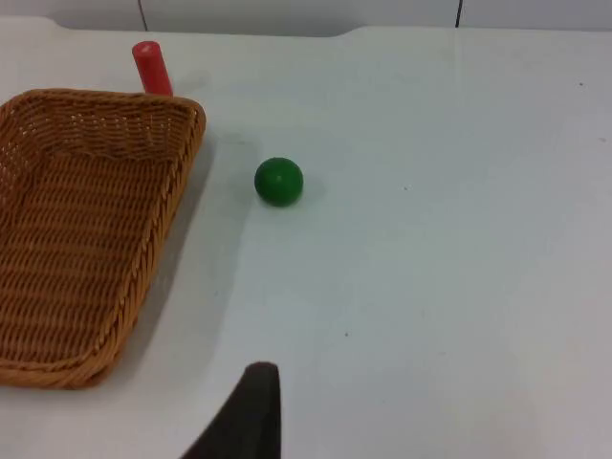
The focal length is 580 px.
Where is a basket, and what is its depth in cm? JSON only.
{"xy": [182, 182], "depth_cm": 48.3}
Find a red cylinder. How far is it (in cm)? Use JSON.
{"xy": [150, 70], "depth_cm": 59.8}
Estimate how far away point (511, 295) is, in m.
0.448
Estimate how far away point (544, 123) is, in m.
0.586
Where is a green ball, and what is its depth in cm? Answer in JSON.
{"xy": [277, 180], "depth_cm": 49.3}
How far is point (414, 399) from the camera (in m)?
0.394
